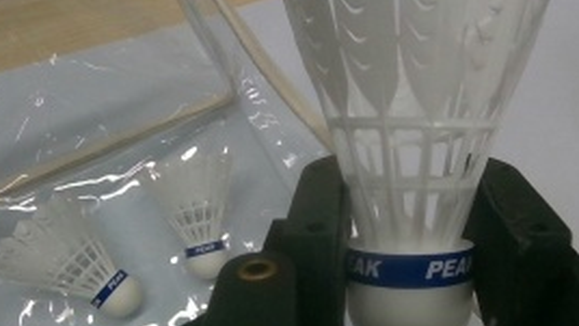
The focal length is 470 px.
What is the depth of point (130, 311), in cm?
29.4
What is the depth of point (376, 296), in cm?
8.2
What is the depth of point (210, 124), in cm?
37.0
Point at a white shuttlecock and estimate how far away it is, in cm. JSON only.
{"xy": [50, 257], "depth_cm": 27.9}
